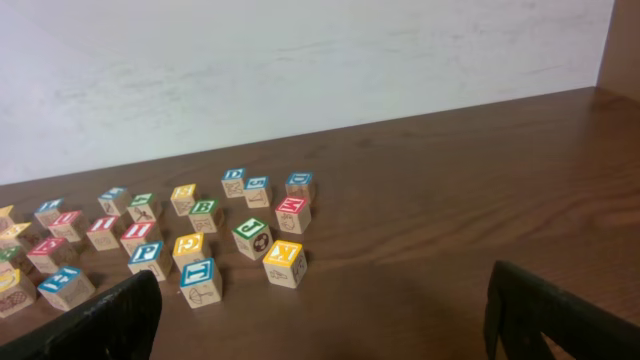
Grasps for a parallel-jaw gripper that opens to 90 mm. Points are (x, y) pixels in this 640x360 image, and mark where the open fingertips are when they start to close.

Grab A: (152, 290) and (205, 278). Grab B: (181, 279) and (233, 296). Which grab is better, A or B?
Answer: B

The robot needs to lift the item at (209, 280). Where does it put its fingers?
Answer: [[178, 294], [232, 281]]

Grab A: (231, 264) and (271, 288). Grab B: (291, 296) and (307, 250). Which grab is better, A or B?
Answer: B

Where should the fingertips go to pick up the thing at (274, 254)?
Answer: [[252, 281], [321, 259]]

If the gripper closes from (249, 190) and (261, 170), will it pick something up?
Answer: No

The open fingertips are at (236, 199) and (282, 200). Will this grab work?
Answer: Yes

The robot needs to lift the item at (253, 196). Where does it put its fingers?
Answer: [[241, 199], [279, 196]]

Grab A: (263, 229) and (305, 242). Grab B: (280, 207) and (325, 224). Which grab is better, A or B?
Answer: B

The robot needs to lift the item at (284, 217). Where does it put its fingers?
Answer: [[272, 213], [323, 225]]

